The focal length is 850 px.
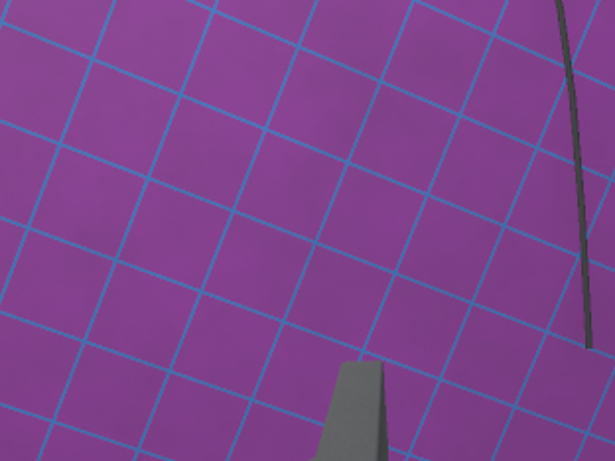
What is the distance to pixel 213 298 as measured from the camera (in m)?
0.400

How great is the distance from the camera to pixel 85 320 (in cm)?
40.2

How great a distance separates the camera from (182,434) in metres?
0.409

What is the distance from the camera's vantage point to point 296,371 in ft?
1.328

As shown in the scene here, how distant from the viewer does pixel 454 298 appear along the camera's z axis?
0.400 metres

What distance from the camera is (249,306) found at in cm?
40.1

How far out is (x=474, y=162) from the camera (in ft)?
1.284

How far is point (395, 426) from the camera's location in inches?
16.08

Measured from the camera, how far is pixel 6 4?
383 mm
